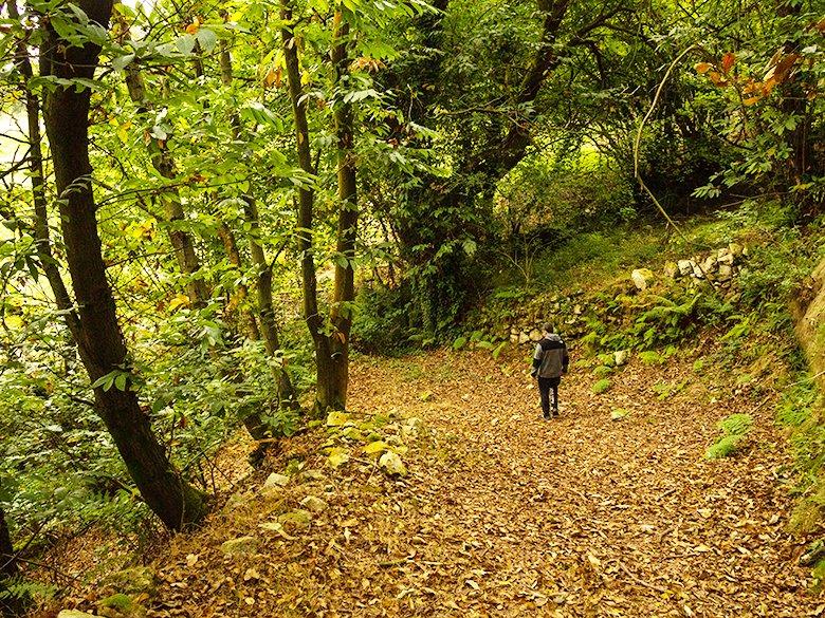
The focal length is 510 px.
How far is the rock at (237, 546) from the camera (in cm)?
449.2
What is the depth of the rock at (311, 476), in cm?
588.7
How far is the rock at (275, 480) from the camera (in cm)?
586.5
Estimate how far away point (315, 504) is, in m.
5.285
